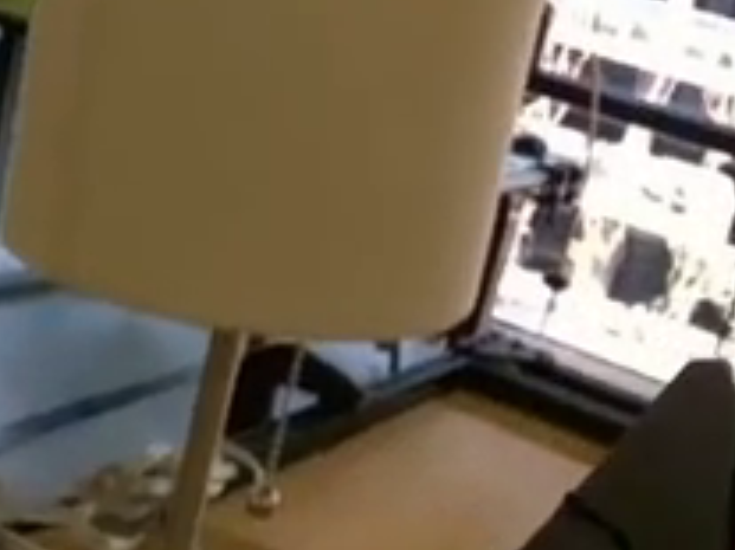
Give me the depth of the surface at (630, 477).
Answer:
3.1 in
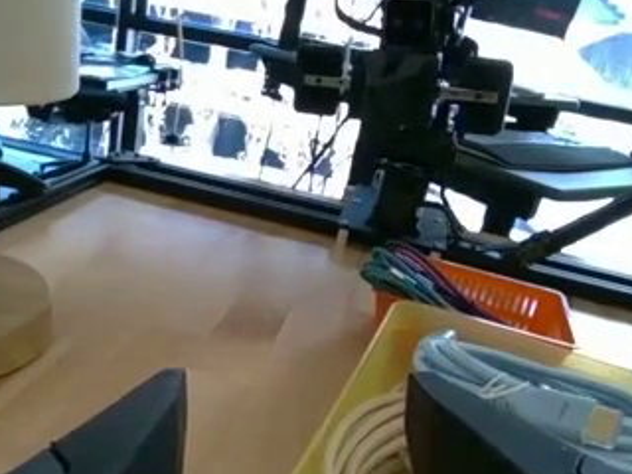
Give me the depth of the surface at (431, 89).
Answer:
22.7 in
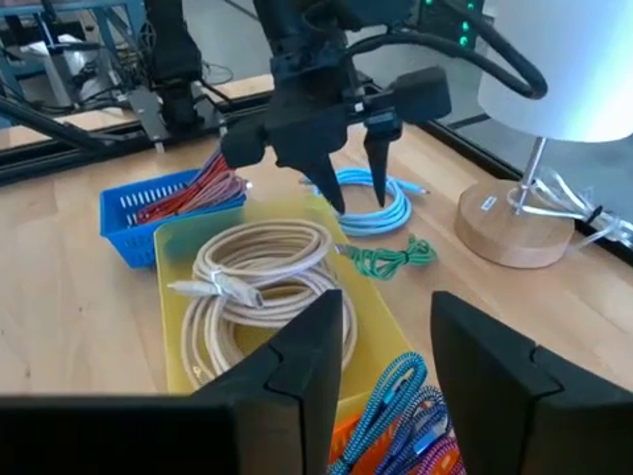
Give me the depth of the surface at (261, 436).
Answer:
1.6 in
